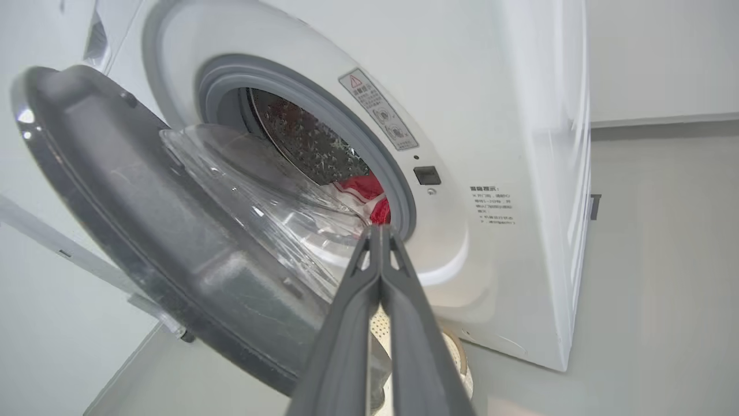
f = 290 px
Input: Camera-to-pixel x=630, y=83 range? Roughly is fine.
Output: 61 cm
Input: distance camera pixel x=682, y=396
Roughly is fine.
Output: 40 cm
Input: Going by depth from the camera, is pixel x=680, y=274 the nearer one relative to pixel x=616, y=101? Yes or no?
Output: yes
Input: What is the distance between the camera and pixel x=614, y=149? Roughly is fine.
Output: 76 cm
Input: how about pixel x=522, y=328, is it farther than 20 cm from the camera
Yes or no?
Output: yes
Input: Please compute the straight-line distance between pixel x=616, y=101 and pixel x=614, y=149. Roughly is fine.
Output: 16 cm
